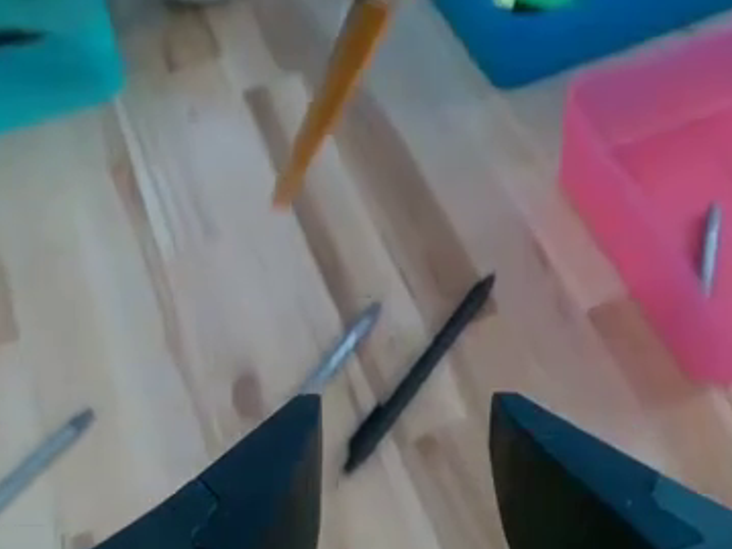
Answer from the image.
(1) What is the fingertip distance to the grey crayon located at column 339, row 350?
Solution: 27.1 centimetres.
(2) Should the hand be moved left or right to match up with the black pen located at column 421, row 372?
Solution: Right.
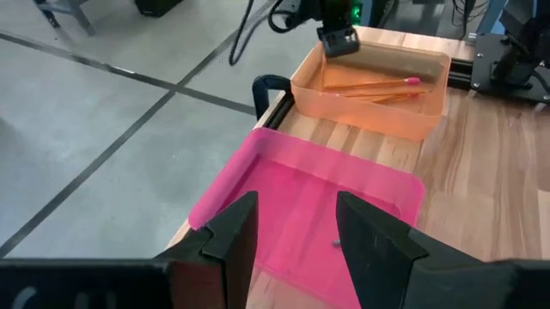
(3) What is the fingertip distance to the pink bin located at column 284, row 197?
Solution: 32.7 centimetres.
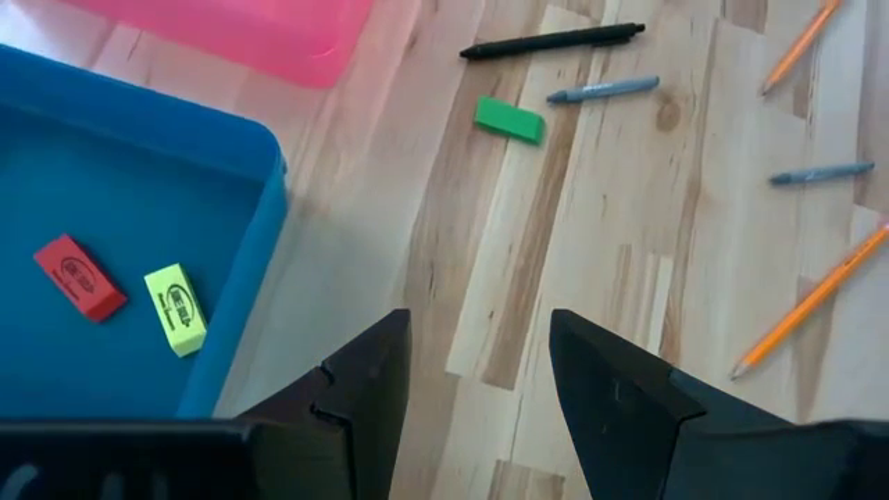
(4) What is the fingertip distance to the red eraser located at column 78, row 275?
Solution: 25.4 centimetres.
